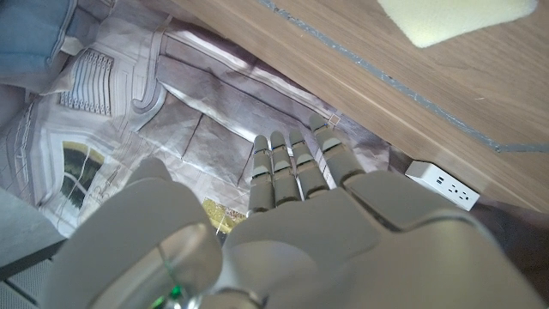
Seen from the camera, of the spot at pixel (379, 155) and the spot at pixel (245, 162) the further one is the spot at pixel (245, 162).
Seen from the camera, of the spot at pixel (177, 117) and the spot at pixel (290, 73) the further one is the spot at pixel (177, 117).
Seen from the camera, of the spot at pixel (144, 42) and the spot at pixel (45, 229) the further one is the spot at pixel (45, 229).
